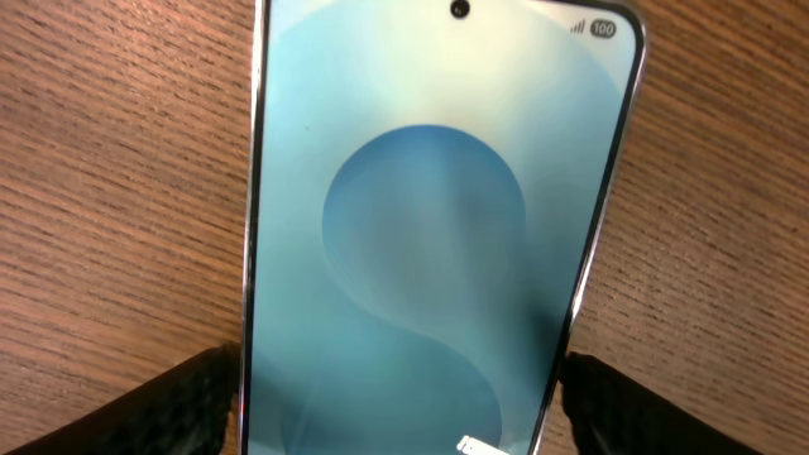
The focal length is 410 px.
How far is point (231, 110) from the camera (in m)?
0.082
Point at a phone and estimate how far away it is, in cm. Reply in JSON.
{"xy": [443, 106], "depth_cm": 7.8}
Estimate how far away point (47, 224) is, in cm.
8.6
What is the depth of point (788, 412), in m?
0.108
